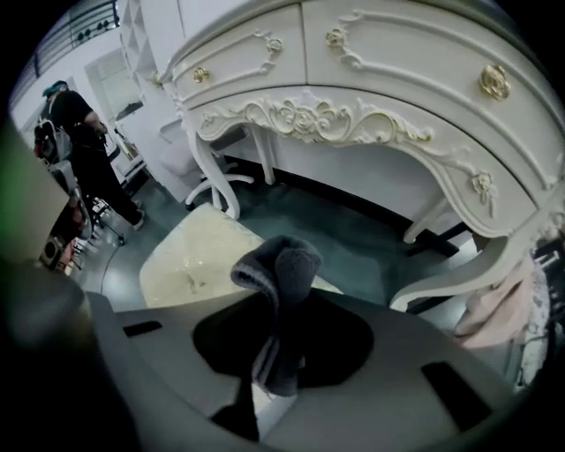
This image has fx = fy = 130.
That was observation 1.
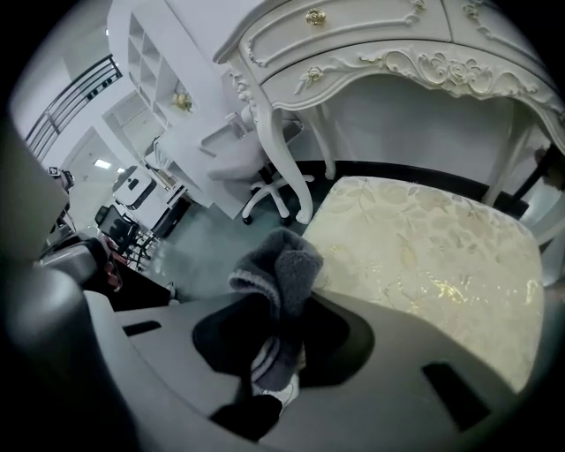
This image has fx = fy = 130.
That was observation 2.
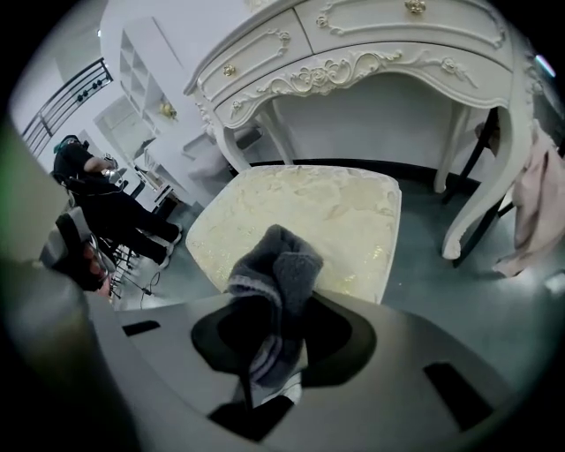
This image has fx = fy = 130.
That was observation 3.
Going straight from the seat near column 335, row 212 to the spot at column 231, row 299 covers 13.2 centimeters.
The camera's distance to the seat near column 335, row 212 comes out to 14.6 centimeters.
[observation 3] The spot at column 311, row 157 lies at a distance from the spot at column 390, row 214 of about 85.1 centimeters.
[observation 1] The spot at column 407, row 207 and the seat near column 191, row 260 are 85.2 centimeters apart.
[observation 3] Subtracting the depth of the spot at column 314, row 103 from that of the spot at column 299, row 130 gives 17.2 centimeters.
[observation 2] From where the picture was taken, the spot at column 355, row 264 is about 10.7 centimeters away.
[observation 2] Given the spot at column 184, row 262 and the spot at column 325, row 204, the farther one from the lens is the spot at column 184, row 262.
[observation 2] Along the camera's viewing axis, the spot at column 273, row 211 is 89.1 centimeters out.
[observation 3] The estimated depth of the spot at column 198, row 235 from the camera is 22.4 centimeters.
